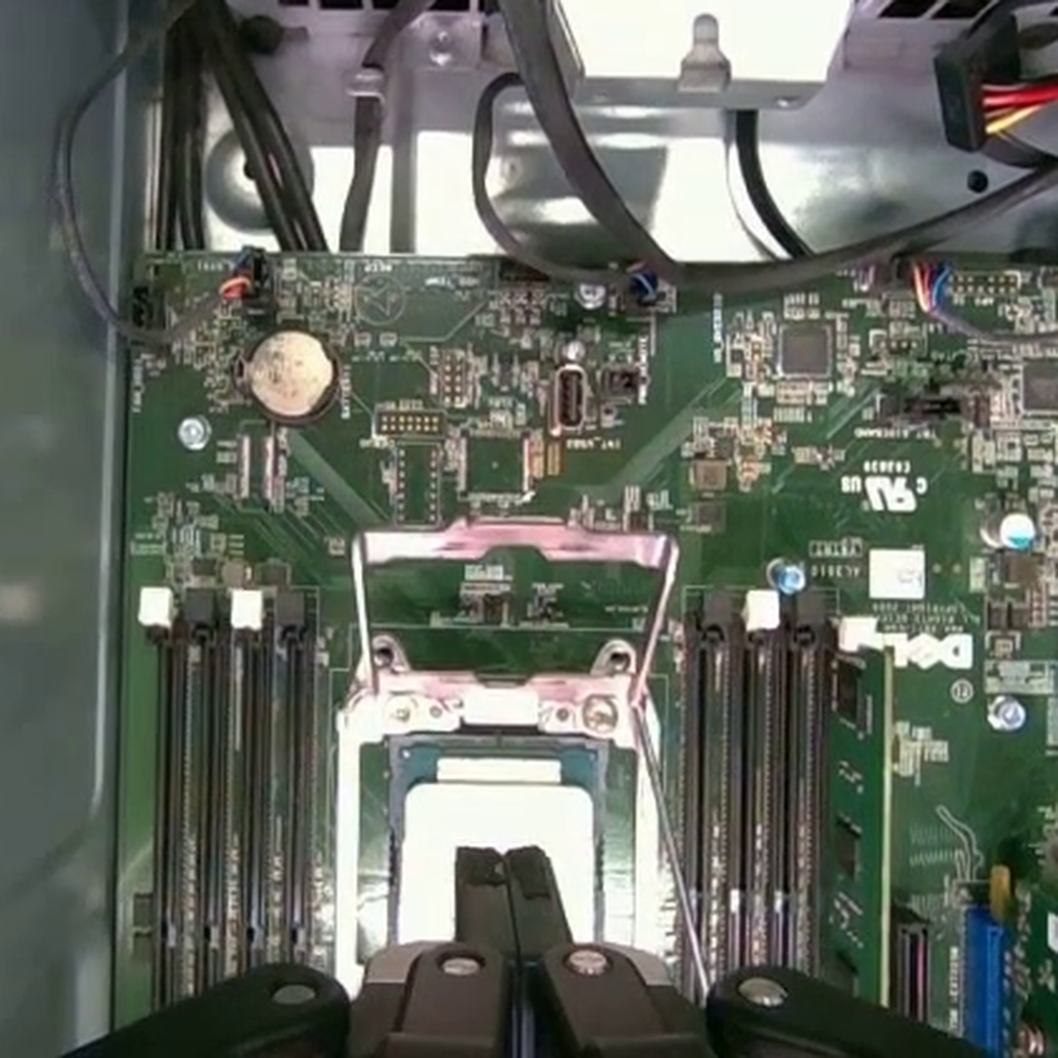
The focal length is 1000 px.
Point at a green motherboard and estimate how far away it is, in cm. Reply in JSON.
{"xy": [855, 498], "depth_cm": 23.7}
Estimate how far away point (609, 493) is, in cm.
23.8
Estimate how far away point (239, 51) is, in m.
0.25
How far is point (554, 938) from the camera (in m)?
0.12
